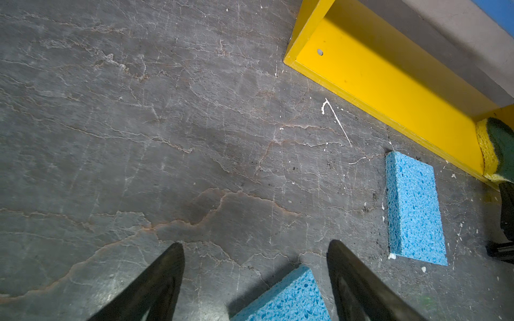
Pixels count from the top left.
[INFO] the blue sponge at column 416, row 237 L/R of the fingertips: Right.
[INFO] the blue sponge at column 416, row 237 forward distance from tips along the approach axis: 84 mm.
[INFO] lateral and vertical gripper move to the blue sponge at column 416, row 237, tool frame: Right 191 mm and down 93 mm.
